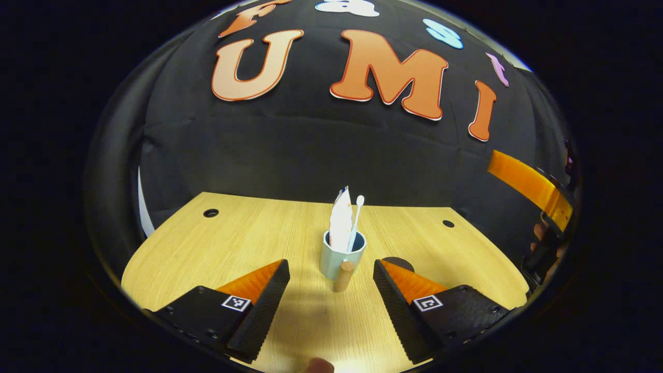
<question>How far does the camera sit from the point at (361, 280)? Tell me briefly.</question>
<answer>The camera is 0.276 metres from the point at (361, 280).</answer>
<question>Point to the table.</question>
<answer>(249, 232)</answer>
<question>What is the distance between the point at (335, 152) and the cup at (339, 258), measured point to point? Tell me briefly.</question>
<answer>0.342 metres</answer>
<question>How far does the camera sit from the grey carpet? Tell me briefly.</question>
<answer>I can't spot any grey carpet.</answer>
